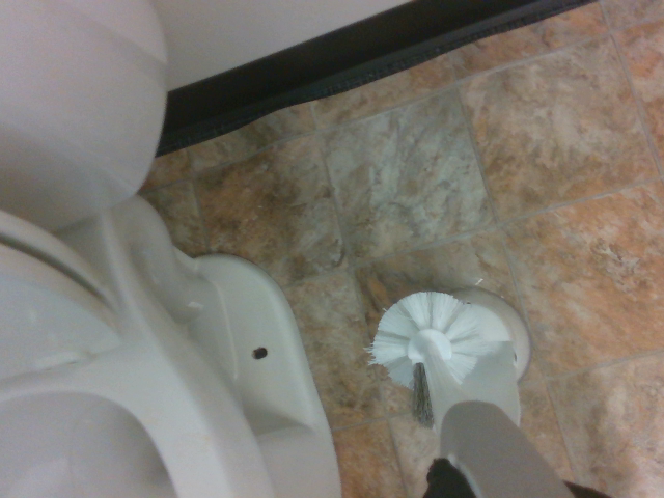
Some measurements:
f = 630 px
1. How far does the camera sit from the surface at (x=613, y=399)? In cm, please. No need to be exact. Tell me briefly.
75 cm, roughly.
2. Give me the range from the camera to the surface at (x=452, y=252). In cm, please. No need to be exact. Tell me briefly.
82 cm, roughly.
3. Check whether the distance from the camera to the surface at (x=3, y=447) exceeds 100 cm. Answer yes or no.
No
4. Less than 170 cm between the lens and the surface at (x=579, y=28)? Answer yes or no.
Yes
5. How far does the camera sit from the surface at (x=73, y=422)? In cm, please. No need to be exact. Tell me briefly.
About 68 cm from the camera.
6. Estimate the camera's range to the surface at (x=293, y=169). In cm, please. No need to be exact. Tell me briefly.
89 cm from the camera.
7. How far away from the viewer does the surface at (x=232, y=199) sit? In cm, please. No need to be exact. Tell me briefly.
91 cm, roughly.
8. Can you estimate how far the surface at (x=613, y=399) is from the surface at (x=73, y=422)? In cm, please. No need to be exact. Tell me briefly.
It comes to 61 cm.
